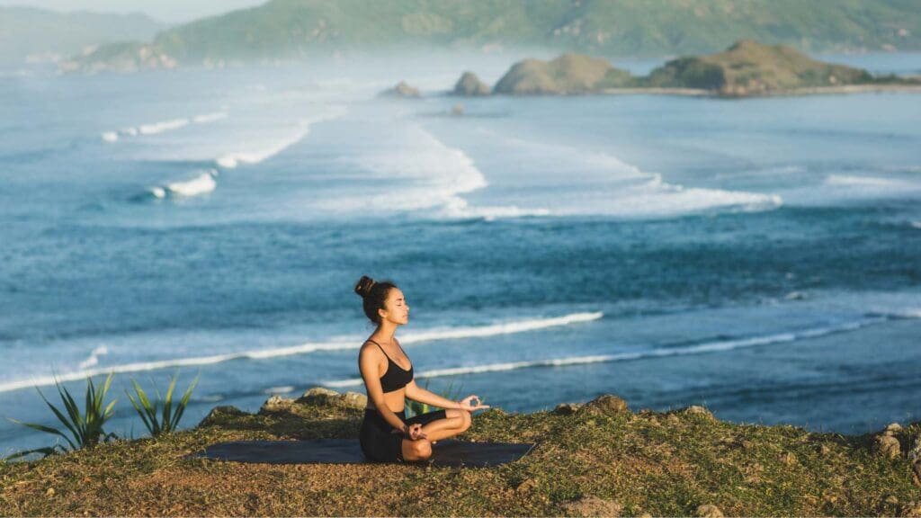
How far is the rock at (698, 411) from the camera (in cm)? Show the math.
Edges: (686, 409), (713, 416)
Actual span ≈ 24.2 cm
Span in pixels = √((713 − 686)² + (416 − 409)²) = 28 px
Focal length ≈ 1180 px
Depth = focal length × actual span / span in pixels = 1180 × 24.2 / 28 = 1019.9 cm
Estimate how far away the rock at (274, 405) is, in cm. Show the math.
Edges: (262, 404), (293, 404)
Actual span ≈ 27.6 cm
Span in pixels = 293 − 262 = 31 px
Depth = focal length × actual span / span in pixels = 1180 × 27.6 / 31 = 1050.6 cm
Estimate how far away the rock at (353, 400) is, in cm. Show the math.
Edges: (339, 399), (367, 403)
Actual span ≈ 25.1 cm
Span in pixels = √((367 − 339)² + (403 − 399)²) = 28 px
Depth = focal length × actual span / span in pixels = 1180 × 25.1 / 28 = 1057.8 cm
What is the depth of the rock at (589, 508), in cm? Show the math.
Edges: (564, 507), (622, 507)
Actual span ≈ 35.3 cm
Span in pixels = 622 − 564 = 58 px
Depth = focal length × actual span / span in pixels = 1180 × 35.3 / 58 = 718.2 cm
